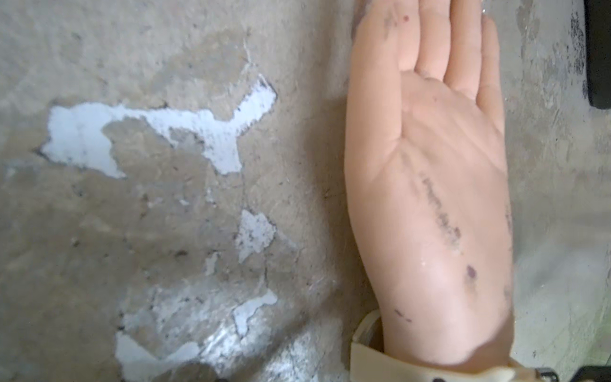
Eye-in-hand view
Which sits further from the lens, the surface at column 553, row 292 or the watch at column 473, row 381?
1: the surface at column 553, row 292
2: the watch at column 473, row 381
1
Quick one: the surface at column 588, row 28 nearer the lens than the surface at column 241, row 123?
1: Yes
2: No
2
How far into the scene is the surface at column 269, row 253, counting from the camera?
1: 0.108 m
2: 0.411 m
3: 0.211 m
1
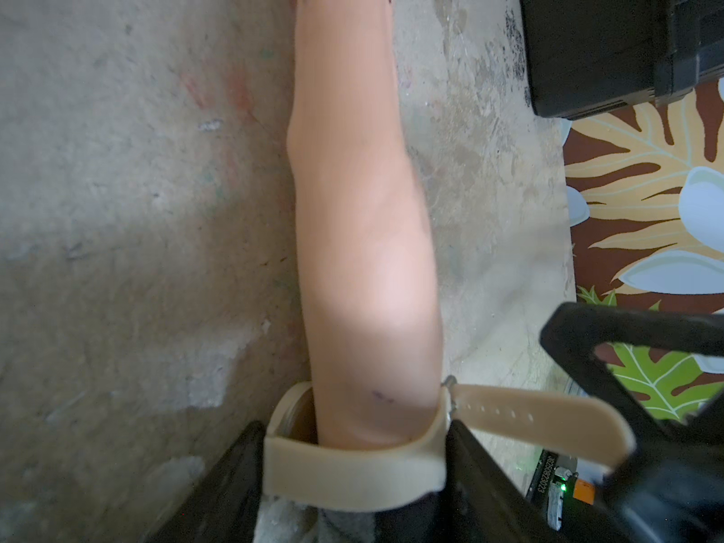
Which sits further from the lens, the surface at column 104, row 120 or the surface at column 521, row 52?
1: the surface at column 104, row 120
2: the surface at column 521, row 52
2
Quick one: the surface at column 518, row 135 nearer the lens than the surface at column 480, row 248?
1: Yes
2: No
2
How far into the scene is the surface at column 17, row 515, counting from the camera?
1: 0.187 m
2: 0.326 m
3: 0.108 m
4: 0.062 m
4
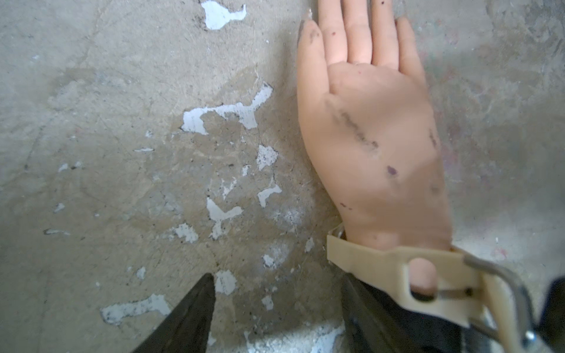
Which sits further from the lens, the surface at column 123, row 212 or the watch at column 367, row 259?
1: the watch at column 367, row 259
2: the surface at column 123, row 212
2
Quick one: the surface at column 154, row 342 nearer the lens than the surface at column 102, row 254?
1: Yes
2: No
1
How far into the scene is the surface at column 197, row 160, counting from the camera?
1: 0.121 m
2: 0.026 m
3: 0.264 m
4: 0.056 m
1
